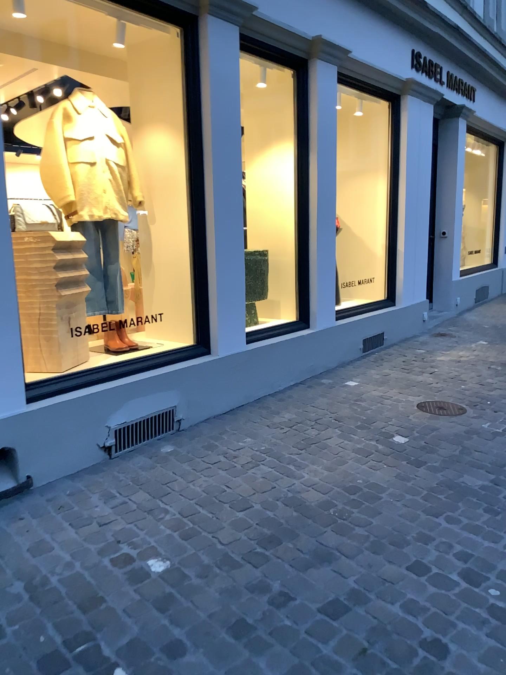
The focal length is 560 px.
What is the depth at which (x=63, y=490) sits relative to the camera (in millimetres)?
2781

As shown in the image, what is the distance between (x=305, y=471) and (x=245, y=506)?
49 cm

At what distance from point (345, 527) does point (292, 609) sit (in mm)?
588

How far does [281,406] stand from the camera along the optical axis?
4047mm

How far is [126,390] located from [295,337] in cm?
177

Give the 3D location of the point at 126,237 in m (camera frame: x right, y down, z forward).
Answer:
(-0.90, -0.66, 4.00)

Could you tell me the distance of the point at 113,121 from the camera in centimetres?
375

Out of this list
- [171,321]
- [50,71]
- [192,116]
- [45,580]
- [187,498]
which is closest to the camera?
[45,580]

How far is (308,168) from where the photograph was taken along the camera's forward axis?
4.65 meters

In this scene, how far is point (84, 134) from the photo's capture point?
3.57 metres

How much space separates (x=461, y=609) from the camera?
1.92 metres

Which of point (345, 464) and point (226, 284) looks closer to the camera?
point (345, 464)

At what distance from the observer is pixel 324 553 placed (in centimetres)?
225

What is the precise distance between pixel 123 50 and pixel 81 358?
216cm

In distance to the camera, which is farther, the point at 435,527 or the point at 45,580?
the point at 435,527

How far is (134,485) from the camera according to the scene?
2.83m

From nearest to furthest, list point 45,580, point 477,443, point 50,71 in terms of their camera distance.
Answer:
point 45,580 < point 50,71 < point 477,443

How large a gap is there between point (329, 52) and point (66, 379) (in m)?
3.40

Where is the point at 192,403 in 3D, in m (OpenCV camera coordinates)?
(-0.39, 0.48, 3.70)

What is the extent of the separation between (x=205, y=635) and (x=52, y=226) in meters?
2.17

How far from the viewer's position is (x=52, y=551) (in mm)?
2264

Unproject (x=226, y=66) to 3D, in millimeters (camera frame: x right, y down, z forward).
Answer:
(-166, -1729, 3664)
